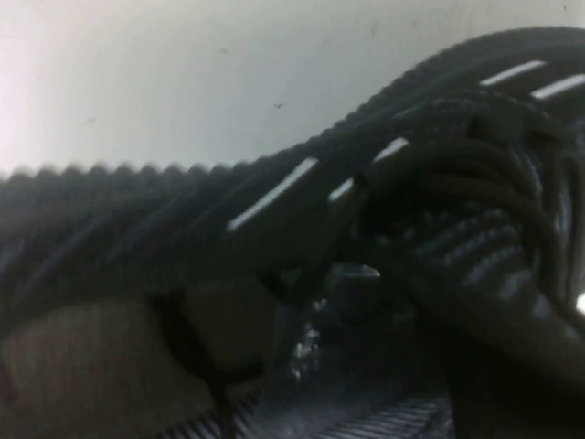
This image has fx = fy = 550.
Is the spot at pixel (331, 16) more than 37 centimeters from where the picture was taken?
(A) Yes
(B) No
B
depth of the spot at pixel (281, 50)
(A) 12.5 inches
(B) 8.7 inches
B
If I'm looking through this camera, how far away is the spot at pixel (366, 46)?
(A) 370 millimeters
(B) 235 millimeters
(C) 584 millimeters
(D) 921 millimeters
B
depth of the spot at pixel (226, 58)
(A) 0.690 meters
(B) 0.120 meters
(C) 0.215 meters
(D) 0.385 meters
C
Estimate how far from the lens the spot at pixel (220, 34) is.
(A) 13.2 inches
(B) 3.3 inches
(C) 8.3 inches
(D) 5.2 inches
C
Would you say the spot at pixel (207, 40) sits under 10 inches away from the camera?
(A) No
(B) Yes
B
